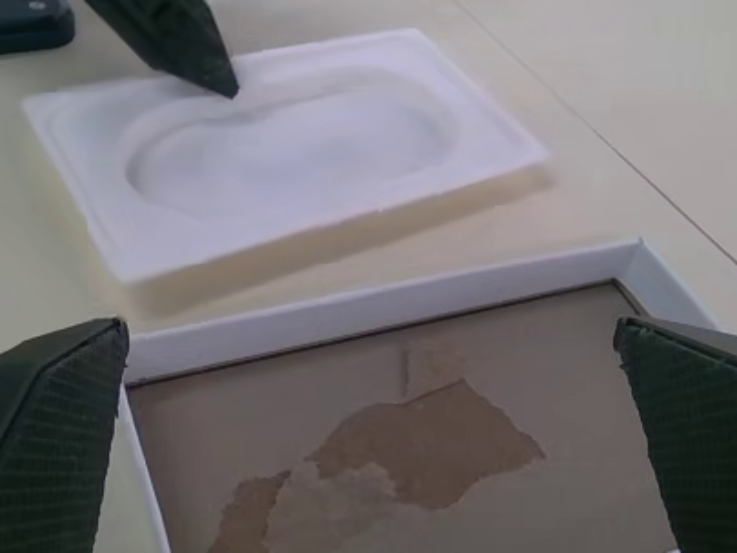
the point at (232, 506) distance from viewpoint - 16.1 cm.
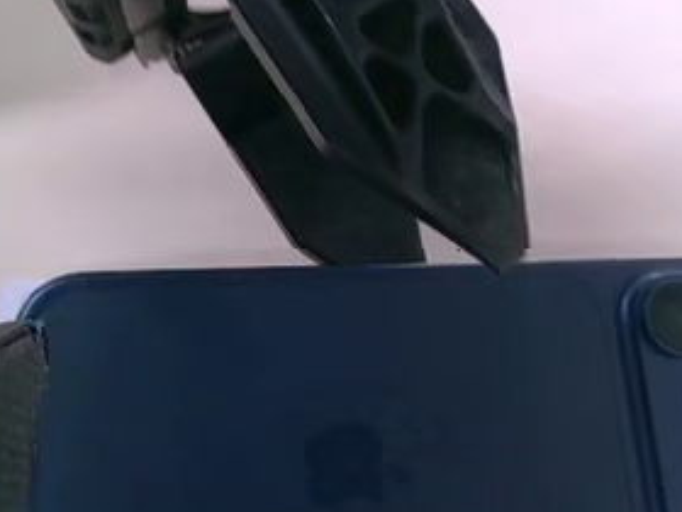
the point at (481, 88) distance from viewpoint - 13.3 cm.
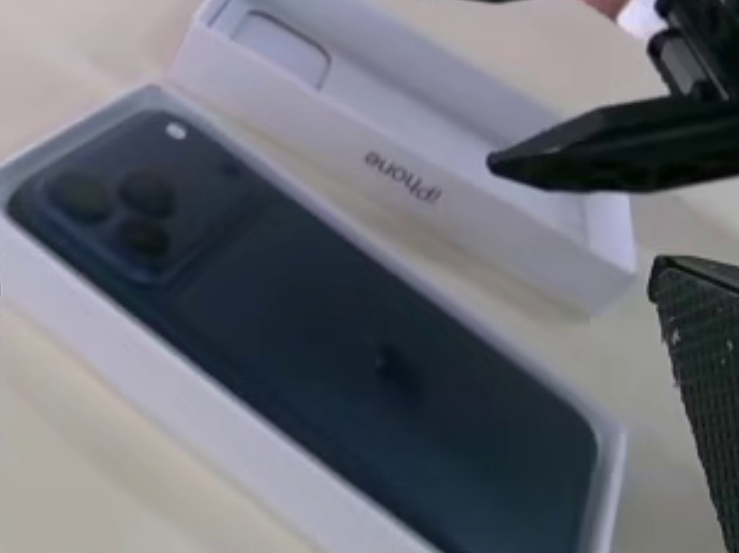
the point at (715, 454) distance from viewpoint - 9.7 cm.
